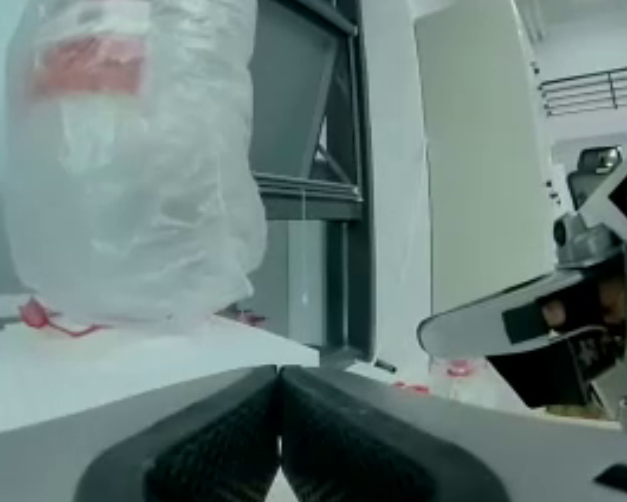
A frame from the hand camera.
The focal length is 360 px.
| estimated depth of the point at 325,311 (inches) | 73.1 |
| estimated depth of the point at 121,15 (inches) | 9.9 |
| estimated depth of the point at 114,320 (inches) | 12.4 |
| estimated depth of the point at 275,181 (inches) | 49.2 |
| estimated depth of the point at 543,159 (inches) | 47.5 |
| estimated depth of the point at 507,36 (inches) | 47.7 |
